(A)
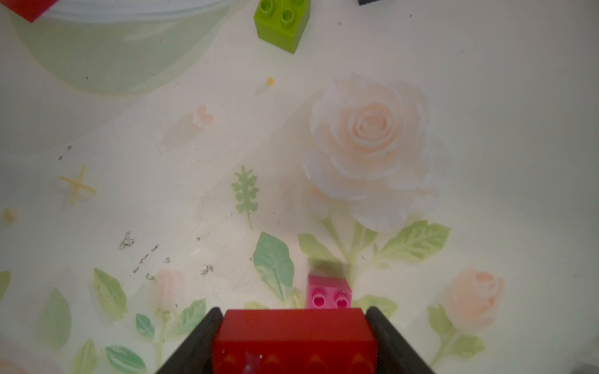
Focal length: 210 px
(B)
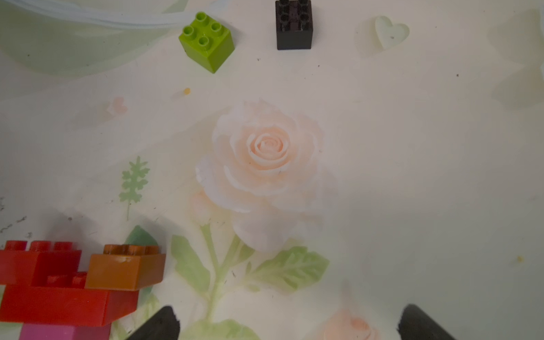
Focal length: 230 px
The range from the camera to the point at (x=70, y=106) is 22 cm.
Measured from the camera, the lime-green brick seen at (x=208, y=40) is 20 cm away.
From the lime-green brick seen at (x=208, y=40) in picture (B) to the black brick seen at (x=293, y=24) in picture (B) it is 7 cm.
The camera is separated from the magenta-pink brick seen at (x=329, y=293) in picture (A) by 16 cm.
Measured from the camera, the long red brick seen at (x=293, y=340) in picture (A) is 7 cm away.
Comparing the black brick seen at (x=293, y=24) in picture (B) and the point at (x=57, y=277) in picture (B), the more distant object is the black brick seen at (x=293, y=24) in picture (B).
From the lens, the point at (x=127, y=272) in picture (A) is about 18 cm away.
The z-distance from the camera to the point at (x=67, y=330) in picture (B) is 14 cm.
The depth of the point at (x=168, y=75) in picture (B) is 22 cm.
